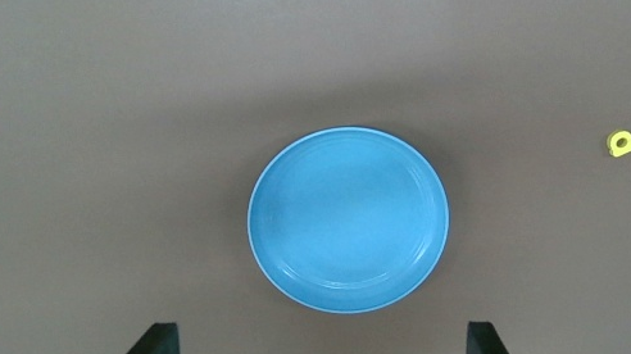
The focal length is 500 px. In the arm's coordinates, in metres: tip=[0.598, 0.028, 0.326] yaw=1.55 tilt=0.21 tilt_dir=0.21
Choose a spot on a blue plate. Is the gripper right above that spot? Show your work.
Blue plate: at (277, 257)
Where the gripper would land: (327, 113)
Error right in the image ≈ -0.055 m
Error up in the image ≈ -0.145 m
Image right, in the arm's axes = (cos(yaw), sin(yaw)) = (cos(1.55), sin(1.55)) = (0.021, 1.000)
Image up, in the arm's axes = (-sin(yaw), cos(yaw)) = (-1.000, 0.021)
Move = error right * image right + error up * image up = -0.055 * (0.021, 1.000) + (-0.145) * (-1.000, 0.021) = (0.144, -0.058) m
Goal = tip + move = (0.598, 0.028) + (0.144, -0.058) = (0.742, -0.030) m
Length of the move = sqrt(0.144^2 + (-0.058)^2) = 0.155 m
Lined up (within 0.02 m)? 0.155 >= 0.02, so no
